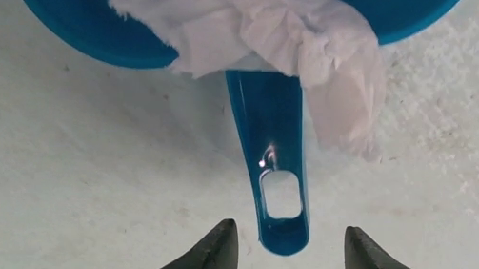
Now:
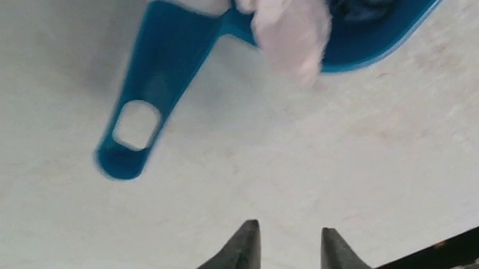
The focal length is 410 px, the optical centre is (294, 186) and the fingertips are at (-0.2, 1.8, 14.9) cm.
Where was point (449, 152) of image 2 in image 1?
[462, 224]
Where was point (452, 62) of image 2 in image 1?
[461, 144]
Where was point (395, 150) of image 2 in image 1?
[408, 225]
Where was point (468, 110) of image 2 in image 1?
[478, 185]
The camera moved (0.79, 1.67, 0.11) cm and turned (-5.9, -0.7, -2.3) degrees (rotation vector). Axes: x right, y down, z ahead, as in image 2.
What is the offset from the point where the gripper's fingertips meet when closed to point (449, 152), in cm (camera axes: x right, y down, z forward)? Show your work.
Match in image 1: (462, 224)
Lens distortion: small
Corrected for the turn = (462, 224) rotated by (5.9, 0.7, 2.3) degrees = (466, 189)
Disparity in y = 189 − 152 = 37 px
Pixels from centre = 189 − 186 = 3 px
Depth = (focal length × move down − pixels from centre × move ahead) ÷ disparity = (410 × 1.67 − 3 × 0.11) ÷ 37 = (684.7 − 0.33) ÷ 37 = 684.37 ÷ 37 = 18.5 cm
Right of the camera = (x − centre x) × depth ÷ focal length = (449 − 294) × 18.5 ÷ 410 = 7.0 cm
Down from the camera = (y − centre y) × depth ÷ focal length = (152 − 186) × 18.5 ÷ 410 = -1.5 cm
From the fingertips = (right, down, depth) − fingertips = (7.0, -1.5, 18.5) − (-0.2, 1.8, 14.9) = (7.2, -3.3, 3.6) cm
Between the fingers? no
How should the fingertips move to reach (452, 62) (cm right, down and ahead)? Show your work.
Match in image 1: (461, 144)
Lens distortion: small
Corrected for the turn = (461, 144) rotated by (5.9, 0.7, 2.3) degrees = (472, 107)
Disparity in y = 107 − 62 = 45 px
Pixels from centre = 107 − 186 = -79 px
Depth = (focal length × move down − pixels from centre × move ahead) ÷ disparity = (410 × 1.67 − (-79) × 0.11) ÷ 45 = (684.7 − (-8.69)) ÷ 45 = 693.39 ÷ 45 = 15.4 cm
Right of the camera = (x − centre x) × depth ÷ focal length = (452 − 294) × 15.4 ÷ 410 = 5.9 cm
Down from the camera = (y − centre y) × depth ÷ focal length = (62 − 186) × 15.4 ÷ 410 = -4.7 cm
From the fingertips = (right, down, depth) − fingertips = (5.9, -4.7, 15.4) − (-0.2, 1.8, 14.9) = (6.1, -6.5, 0.5) cm
Between the fingers? no
